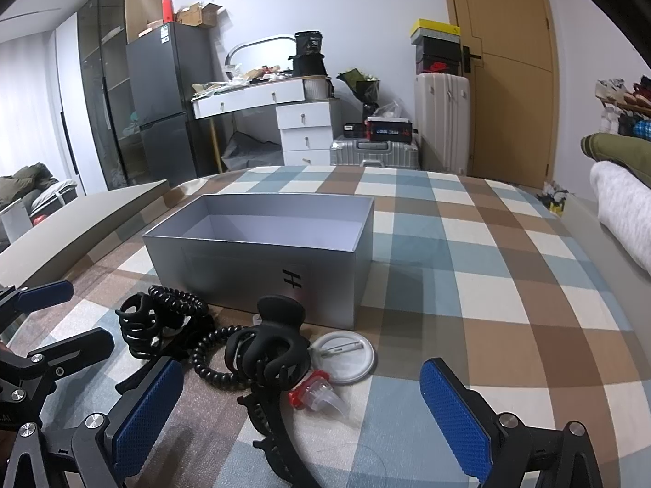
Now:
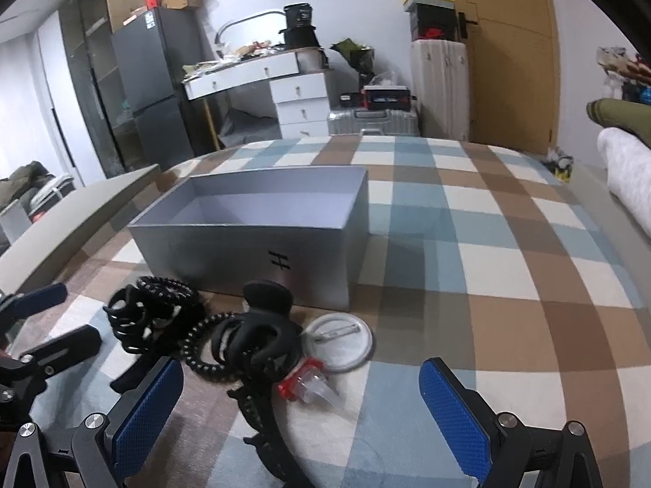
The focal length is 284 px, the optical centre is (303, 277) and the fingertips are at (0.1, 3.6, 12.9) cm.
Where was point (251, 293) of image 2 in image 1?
[266, 306]
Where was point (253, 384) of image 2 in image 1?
[263, 392]
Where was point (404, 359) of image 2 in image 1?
[404, 374]
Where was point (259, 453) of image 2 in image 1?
[268, 457]
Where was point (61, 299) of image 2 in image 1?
[66, 298]
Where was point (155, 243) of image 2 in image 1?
[168, 254]
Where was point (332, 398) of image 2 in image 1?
[340, 405]
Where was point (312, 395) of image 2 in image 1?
[321, 403]
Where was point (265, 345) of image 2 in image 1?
[275, 355]
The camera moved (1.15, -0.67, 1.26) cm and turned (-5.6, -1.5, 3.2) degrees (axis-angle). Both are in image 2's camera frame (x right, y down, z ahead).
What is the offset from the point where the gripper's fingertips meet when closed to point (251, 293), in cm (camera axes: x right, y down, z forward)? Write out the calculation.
Same point in image 1: (266, 306)
Lens distortion: small
With the camera's turn undone = (266, 306) rotated by (5.6, 1.5, -3.2) degrees = (275, 280)
Disparity in x = 275 - 251 = 24 px
Pixels from centre = 275 - 303 = -28 px
Depth = (focal length * move right - pixels from centre * move ahead) / disparity = (284 * 1.15 - (-28) * 1.26) / 24 = (326.6 - (-35.28)) / 24 = 361.88 / 24 = 15.1 cm
Right of the camera = (x - centre x) * depth / focal length = (251 - 303) * 15.1 / 284 = -2.8 cm
Down from the camera = (y - centre y) * depth / focal length = (293 - 277) * 15.1 / 284 = 0.9 cm
From the fingertips = (right, down, depth) - fingertips = (-2.8, 0.9, 15.1) - (0.1, 3.6, 12.9) = (-2.9, -2.7, 2.2) cm
Would closing now pinch that exact spot? no
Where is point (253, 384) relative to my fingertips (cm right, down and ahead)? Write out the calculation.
Same point in image 1: (263, 392)
Lens distortion: small
With the camera's turn undone = (263, 392) rotated by (5.6, 1.5, -3.2) degrees = (277, 362)
Disparity in x = 277 - 253 = 24 px
Pixels from centre = 277 - 303 = -26 px
Depth = (focal length * move right - pixels from centre * move ahead) / disparity = (284 * 1.15 - (-26) * 1.26) / 24 = (326.6 - (-32.76)) / 24 = 359.36 / 24 = 15.0 cm
Right of the camera ≈ -2.8 cm
Down from the camera ≈ 6.1 cm
From the fingertips = (right, down, depth) - fingertips = (-2.8, 6.1, 15.0) - (0.1, 3.6, 12.9) = (-2.9, 2.5, 2.1) cm
Would closing now pinch that exact spot? no
